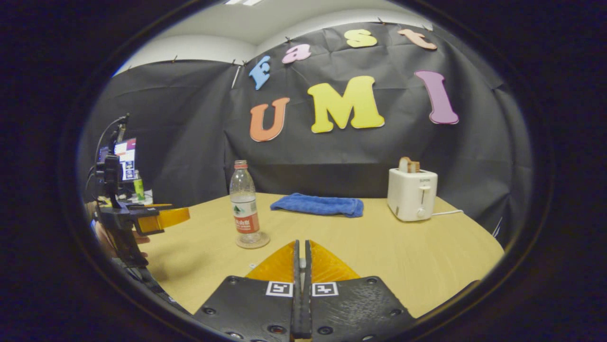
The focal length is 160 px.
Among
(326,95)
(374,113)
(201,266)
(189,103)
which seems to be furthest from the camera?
(189,103)

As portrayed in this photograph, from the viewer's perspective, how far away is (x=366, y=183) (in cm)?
63.6

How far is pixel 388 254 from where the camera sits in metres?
0.241

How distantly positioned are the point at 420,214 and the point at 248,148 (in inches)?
40.28

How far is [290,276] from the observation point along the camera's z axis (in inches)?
3.03

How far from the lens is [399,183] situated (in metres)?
0.409

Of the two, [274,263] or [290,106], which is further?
[290,106]

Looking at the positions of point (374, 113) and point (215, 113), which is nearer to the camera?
point (374, 113)

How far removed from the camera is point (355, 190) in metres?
0.669

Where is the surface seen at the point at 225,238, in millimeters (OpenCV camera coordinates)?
(-215, 195, 337)

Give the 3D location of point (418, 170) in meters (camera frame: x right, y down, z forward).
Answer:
(0.377, -0.017, 0.396)

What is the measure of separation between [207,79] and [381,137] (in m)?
1.611

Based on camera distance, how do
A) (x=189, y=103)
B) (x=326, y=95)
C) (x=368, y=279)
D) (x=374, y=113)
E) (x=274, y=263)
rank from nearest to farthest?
(x=368, y=279), (x=274, y=263), (x=374, y=113), (x=326, y=95), (x=189, y=103)

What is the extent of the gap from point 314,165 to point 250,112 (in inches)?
28.02

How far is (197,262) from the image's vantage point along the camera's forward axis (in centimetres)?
20.6

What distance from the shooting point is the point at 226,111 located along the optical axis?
1.132 metres

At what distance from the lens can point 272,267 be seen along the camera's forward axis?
8.7 cm

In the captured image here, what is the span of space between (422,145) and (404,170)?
18.5cm

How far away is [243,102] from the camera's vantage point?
41.36 inches

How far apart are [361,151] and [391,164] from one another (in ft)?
0.482

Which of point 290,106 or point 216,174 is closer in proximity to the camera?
point 290,106

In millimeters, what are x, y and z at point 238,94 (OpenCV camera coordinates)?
(-604, -833, 1088)

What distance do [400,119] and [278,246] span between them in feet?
2.225
